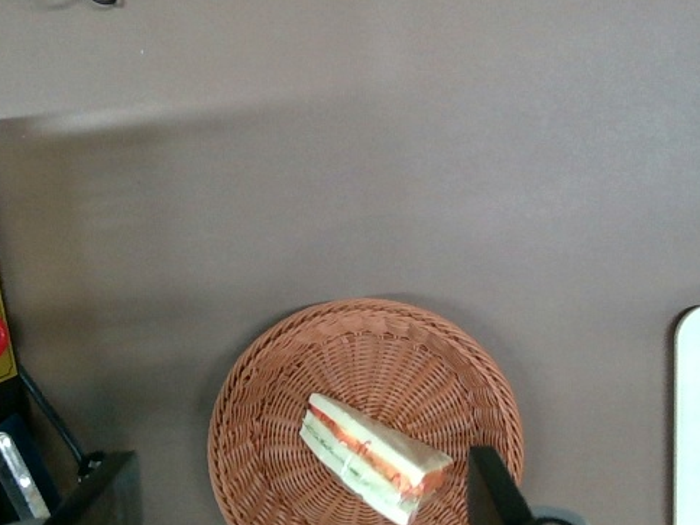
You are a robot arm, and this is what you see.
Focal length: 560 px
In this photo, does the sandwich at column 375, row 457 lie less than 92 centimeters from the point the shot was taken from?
Yes.
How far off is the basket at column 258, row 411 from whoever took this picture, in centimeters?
55.5 centimeters.
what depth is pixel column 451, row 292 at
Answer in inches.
21.6 inches.
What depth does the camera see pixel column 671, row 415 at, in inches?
21.5 inches.
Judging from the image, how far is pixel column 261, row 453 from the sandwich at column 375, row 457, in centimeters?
15.1 centimeters.
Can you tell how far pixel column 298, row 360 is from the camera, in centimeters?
55.3 centimeters.
